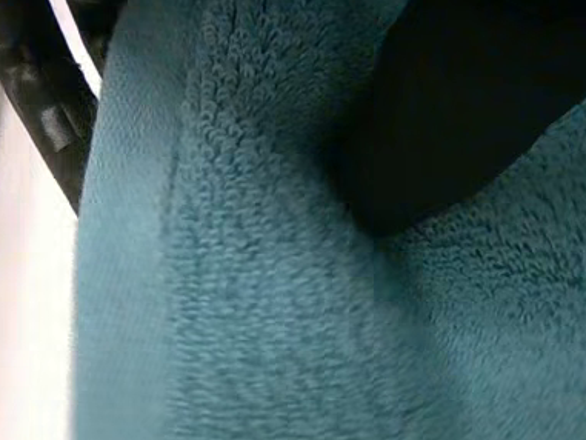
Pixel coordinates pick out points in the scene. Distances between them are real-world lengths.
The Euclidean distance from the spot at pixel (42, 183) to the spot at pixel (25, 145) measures 7 cm.
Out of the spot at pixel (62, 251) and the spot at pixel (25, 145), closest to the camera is the spot at pixel (62, 251).
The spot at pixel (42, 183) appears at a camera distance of 50 cm.
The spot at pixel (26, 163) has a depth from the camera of 54 cm.
